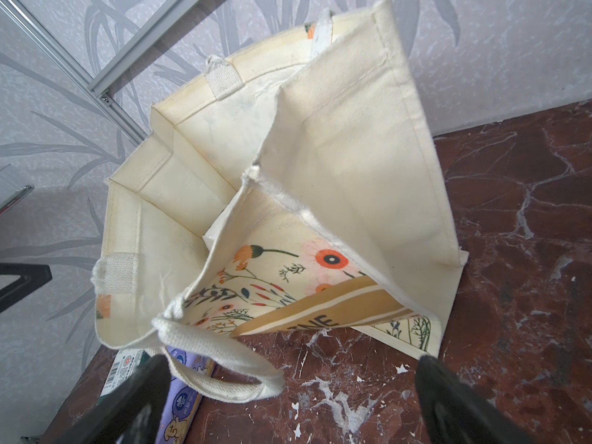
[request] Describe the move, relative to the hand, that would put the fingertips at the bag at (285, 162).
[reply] 0.2 inches left, 2.1 inches up, 3.0 inches forward
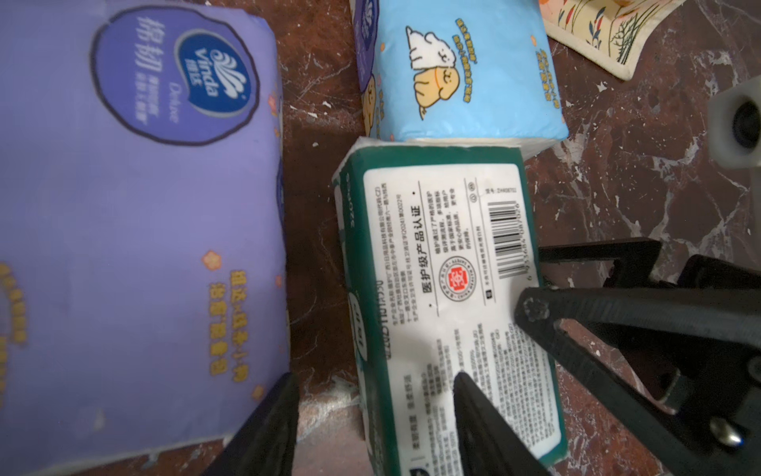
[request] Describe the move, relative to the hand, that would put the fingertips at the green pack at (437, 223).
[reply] 0.9 inches right, 1.7 inches up, 1.5 inches forward
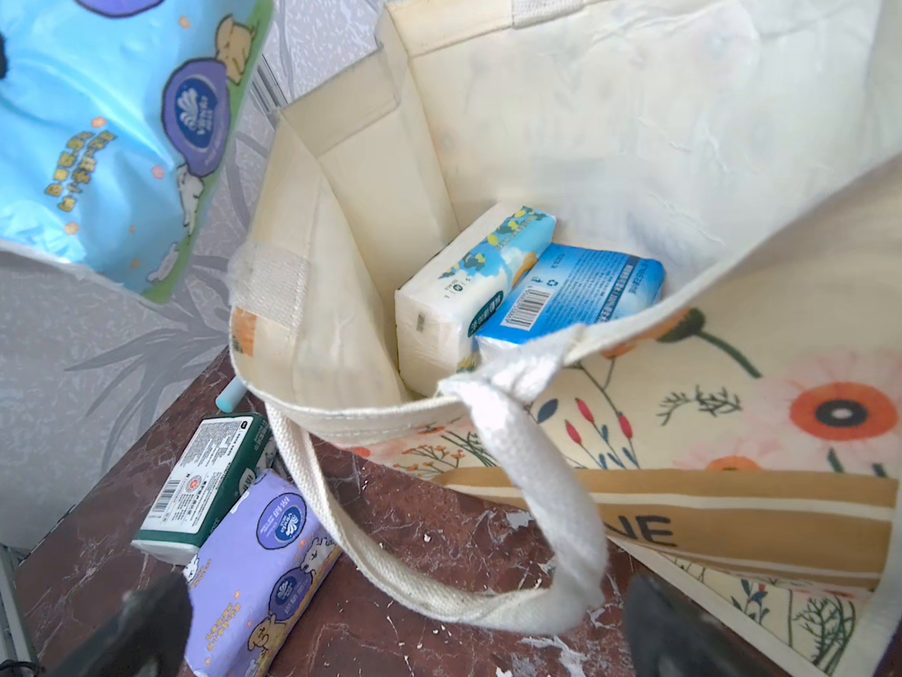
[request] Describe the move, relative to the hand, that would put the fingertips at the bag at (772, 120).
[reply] 6.7 inches right, 3.3 inches up, 6.5 inches forward
